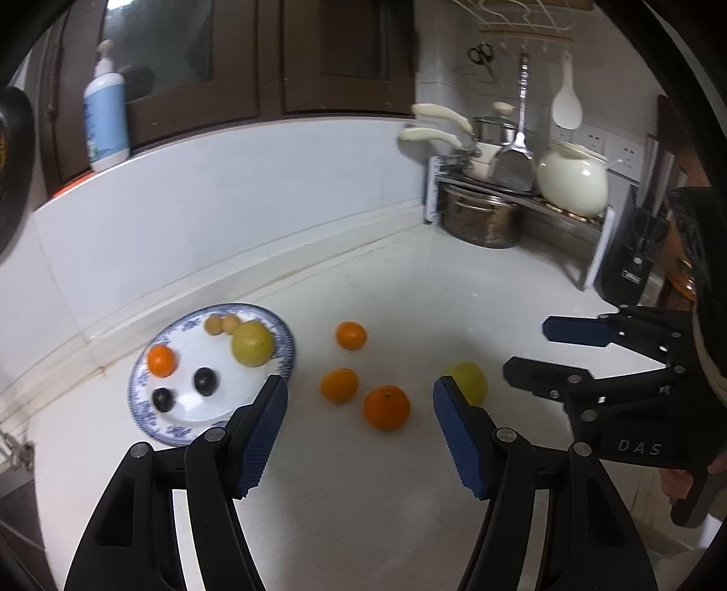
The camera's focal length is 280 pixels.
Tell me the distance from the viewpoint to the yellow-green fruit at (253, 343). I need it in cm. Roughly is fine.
27
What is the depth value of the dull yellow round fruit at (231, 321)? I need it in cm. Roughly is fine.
33
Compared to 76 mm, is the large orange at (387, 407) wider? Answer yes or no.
No.
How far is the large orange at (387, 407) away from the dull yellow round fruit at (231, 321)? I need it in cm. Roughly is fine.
22
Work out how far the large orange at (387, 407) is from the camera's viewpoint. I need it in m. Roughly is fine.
0.22
